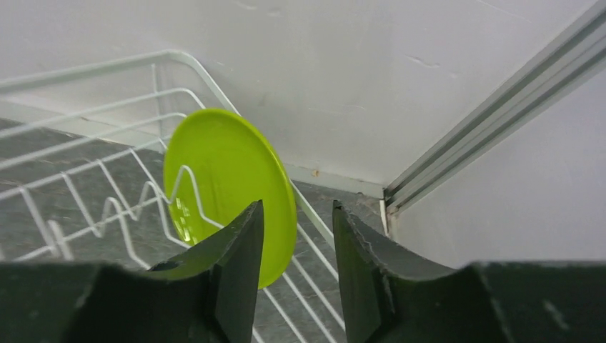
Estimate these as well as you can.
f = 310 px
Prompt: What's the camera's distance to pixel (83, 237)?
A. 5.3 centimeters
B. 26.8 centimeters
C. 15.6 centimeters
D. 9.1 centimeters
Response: B

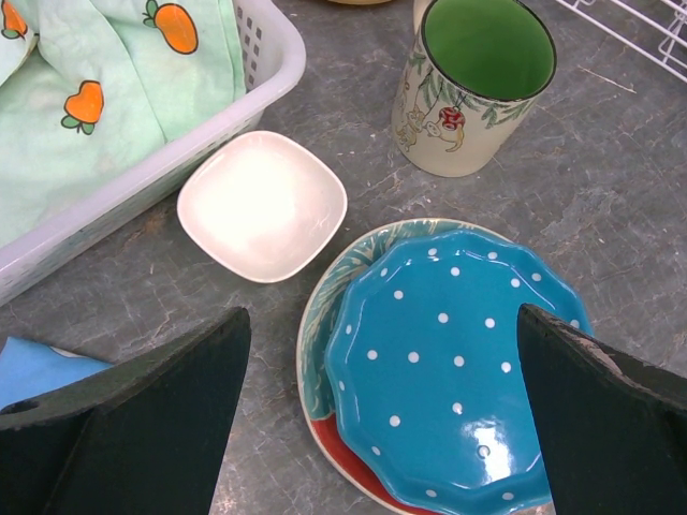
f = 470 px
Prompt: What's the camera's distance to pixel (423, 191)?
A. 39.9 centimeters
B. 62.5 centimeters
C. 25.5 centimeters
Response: A

